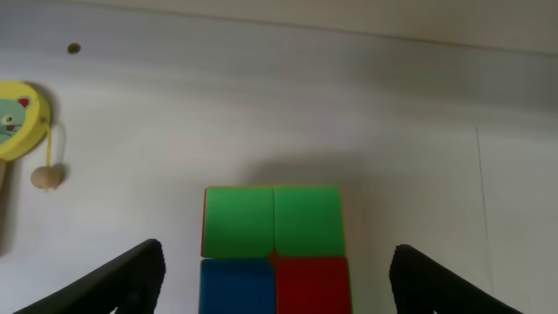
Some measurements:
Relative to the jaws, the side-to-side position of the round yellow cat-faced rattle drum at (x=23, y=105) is 145 millimeters left.
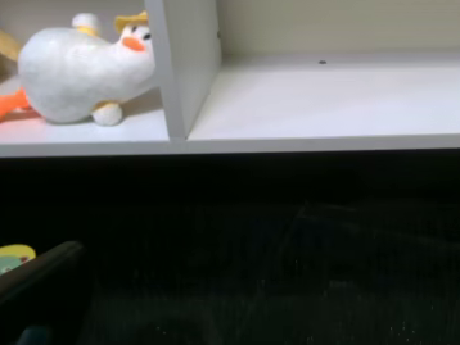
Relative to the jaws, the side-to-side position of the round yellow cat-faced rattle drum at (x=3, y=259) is 224 millimeters left.
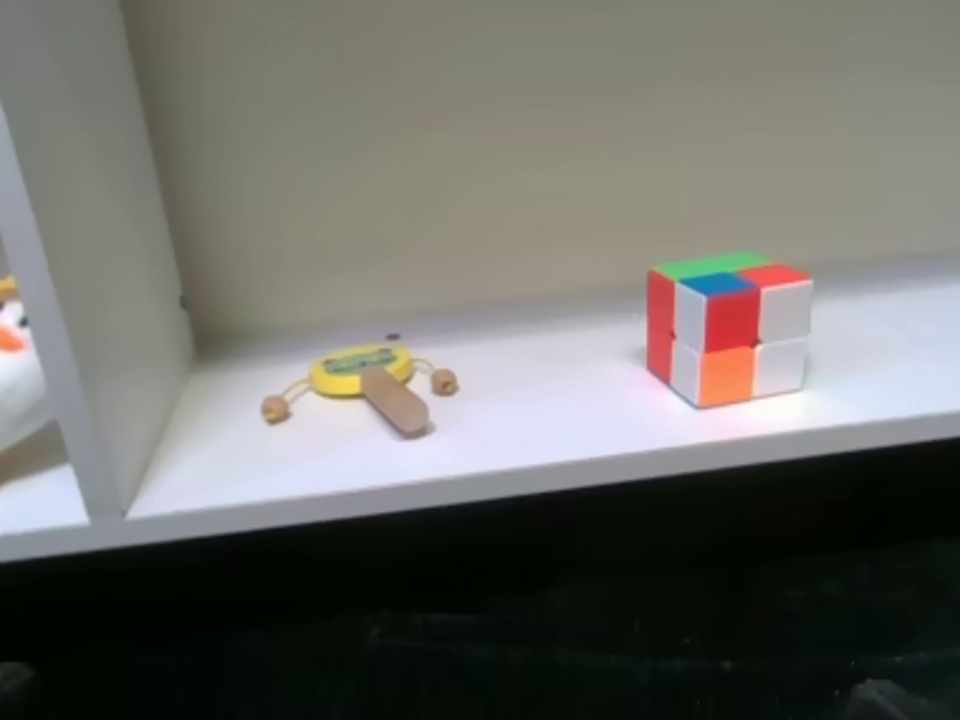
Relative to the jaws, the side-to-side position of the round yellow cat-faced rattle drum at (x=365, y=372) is 44 millimeters left.
